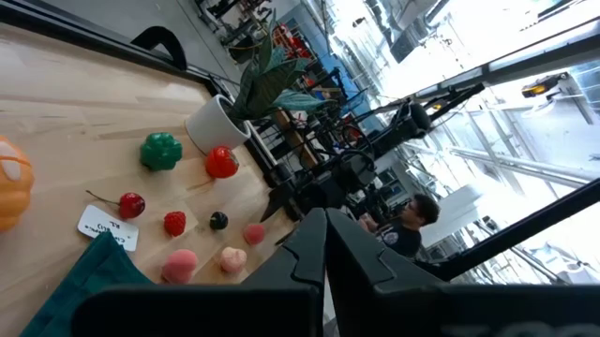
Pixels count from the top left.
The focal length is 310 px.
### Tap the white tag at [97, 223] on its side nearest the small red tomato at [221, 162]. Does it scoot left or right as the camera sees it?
Left.

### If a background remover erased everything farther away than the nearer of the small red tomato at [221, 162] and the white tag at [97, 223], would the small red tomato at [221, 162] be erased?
Yes.

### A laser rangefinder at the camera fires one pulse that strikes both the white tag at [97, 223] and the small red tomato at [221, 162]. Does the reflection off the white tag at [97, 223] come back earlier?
Yes.

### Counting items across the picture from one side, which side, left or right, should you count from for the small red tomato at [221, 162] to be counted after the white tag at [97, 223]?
Left.

